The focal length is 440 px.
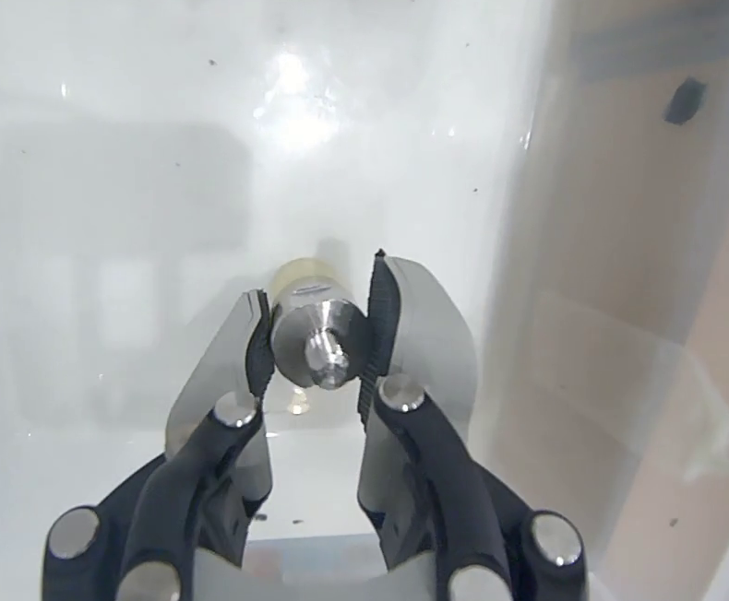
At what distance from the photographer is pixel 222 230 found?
0.461 feet

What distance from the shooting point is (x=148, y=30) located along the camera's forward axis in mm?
117

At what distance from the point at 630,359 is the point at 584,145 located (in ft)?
0.204

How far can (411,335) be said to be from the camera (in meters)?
0.100

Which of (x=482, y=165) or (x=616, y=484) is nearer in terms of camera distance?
(x=616, y=484)

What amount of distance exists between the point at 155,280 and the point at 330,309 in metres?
0.069

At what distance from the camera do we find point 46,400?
0.146 m

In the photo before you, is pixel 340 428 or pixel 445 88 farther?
pixel 340 428

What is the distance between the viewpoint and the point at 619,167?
119 millimetres

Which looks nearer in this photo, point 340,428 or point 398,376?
point 398,376

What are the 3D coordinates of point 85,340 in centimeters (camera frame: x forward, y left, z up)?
(14.2, 9.5, -1.4)

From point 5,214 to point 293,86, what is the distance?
0.314 feet

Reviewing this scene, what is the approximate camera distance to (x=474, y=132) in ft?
0.486

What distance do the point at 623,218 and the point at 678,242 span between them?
0.68 inches

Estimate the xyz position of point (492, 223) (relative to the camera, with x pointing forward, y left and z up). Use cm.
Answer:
(16.0, -4.5, 2.8)

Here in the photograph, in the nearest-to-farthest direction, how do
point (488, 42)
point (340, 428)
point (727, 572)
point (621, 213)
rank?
point (727, 572) < point (621, 213) < point (488, 42) < point (340, 428)

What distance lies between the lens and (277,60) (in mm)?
127

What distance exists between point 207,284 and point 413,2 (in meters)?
0.110

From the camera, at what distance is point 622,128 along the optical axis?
11.8 cm

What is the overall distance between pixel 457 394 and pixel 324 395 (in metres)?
0.084

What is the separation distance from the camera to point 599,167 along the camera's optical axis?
12.5 centimetres

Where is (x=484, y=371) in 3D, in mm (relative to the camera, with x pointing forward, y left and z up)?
(177, -46, -28)

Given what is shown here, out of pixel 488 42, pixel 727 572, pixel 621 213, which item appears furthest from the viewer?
pixel 488 42
